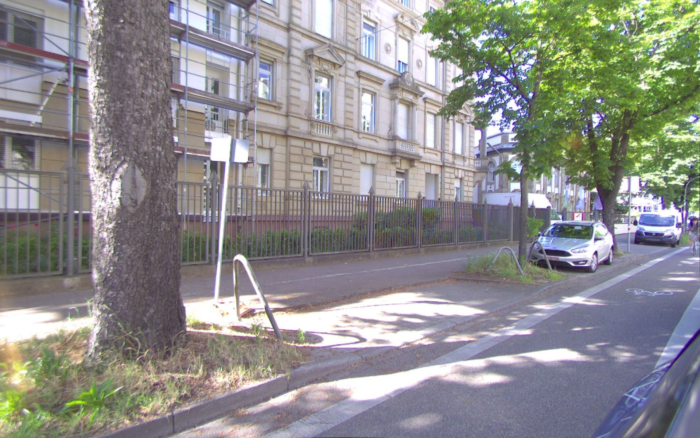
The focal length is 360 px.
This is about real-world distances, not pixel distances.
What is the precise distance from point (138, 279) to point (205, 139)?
26.4ft

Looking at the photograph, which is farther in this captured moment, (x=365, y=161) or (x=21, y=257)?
(x=365, y=161)

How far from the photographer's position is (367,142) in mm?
19636

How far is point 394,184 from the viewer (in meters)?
21.1

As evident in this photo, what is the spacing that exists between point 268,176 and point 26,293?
10.8 m

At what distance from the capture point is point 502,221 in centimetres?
1776

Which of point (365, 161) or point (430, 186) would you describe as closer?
point (365, 161)

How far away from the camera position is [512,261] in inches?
392

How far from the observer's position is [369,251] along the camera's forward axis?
1134cm

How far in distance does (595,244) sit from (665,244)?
17208 mm

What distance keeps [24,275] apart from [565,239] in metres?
13.1

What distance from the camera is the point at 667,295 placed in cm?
730

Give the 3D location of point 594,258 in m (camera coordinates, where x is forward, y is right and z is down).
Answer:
(10.69, 7.37, 1.23)

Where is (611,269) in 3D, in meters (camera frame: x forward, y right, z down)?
(11.30, 8.31, 1.65)

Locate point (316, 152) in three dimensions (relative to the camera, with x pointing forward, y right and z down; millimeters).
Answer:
(17171, -1357, -2870)

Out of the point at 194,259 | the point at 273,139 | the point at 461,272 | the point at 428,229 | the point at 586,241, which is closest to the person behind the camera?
the point at 194,259

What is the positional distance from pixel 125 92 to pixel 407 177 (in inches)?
790

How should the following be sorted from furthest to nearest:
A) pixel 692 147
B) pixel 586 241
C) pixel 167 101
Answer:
pixel 692 147
pixel 586 241
pixel 167 101

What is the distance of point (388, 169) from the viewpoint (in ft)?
68.2

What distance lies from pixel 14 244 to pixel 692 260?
65.4ft

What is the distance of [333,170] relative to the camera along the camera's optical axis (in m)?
17.9

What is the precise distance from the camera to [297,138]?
1643 centimetres

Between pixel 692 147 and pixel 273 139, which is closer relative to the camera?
pixel 273 139
